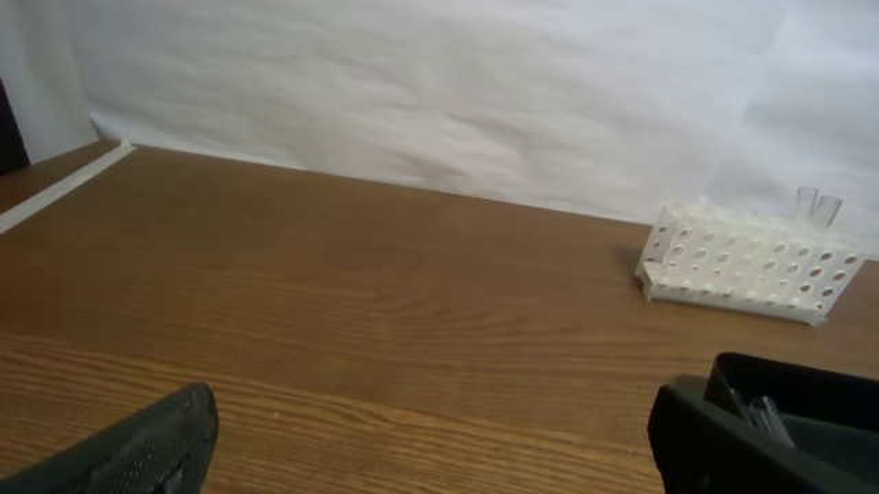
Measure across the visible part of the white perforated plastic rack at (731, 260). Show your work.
Physical size ≈ 9.6 cm
Opposite edges: (743, 309), (758, 215)
Size in the image = √((758 - 743)² + (309 - 215)²) = 95 px
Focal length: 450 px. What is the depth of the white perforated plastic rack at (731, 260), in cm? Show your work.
Distance = focal length × physical size / size in the image = 450 × 9.6 / 95 = 45.5 cm
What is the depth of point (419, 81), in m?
0.570
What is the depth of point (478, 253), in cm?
49.9
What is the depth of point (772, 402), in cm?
32.5
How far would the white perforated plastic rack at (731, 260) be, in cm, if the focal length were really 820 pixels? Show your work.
Distance = focal length × physical size / size in the image = 820 × 9.6 / 95 = 82.9 cm
